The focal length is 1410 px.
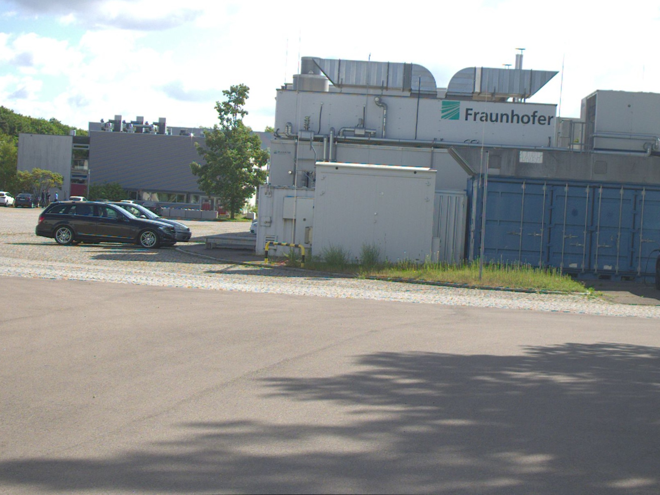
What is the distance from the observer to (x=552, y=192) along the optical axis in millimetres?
36821

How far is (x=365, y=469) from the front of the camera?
8.24 metres

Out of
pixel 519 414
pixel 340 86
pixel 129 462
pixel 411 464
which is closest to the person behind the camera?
pixel 129 462

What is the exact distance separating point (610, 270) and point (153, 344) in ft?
81.7

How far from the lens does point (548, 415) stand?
10.6 meters

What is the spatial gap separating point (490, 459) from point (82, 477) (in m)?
2.64

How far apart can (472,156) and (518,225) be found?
2136 mm

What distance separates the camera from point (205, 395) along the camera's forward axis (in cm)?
1059

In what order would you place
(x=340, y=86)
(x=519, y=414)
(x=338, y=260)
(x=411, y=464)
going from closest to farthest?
(x=411, y=464) < (x=519, y=414) < (x=338, y=260) < (x=340, y=86)

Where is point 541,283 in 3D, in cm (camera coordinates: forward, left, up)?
(3192, -476, -79)

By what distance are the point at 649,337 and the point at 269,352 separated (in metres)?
7.21

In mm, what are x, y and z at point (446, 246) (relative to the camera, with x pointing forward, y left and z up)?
(36387, -2983, 12)

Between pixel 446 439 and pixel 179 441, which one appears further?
pixel 446 439

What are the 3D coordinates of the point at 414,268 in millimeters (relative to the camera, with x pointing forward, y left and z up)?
(33928, -2017, -501)

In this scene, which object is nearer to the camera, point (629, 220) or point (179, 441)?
point (179, 441)

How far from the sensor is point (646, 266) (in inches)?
1446

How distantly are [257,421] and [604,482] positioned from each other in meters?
2.52

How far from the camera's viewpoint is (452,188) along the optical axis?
39261mm

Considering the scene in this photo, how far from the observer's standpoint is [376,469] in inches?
327

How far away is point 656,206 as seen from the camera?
36.7 m

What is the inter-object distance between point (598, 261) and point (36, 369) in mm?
27049

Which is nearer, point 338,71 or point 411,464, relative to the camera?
point 411,464

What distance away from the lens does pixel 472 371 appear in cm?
1289
